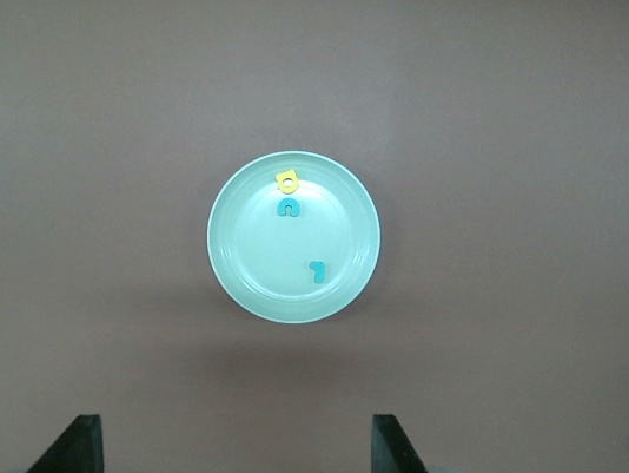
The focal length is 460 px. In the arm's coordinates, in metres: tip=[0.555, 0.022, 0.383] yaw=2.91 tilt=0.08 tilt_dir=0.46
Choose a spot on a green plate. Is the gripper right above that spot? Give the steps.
Green plate: at (293, 241)
Spot straight below the gripper: (279, 258)
Error right in the image: about 0.017 m
Error up in the image: about 0.020 m
Image right, in the arm's axes = (cos(yaw), sin(yaw)) = (cos(2.91), sin(2.91)) = (-0.973, 0.230)
Image up, in the arm's axes = (-sin(yaw), cos(yaw)) = (-0.230, -0.973)
Move = error right * image right + error up * image up = 0.017 * (-0.973, 0.230) + 0.020 * (-0.230, -0.973) = (-0.021, -0.016) m
New position = tip + move = (0.555, 0.022) + (-0.021, -0.016) = (0.534, 0.006) m
Length of the move = sqrt((-0.021)^2 + (-0.016)^2) = 0.026 m
Lined up (within 0.02 m)? 0.026 >= 0.02, so no
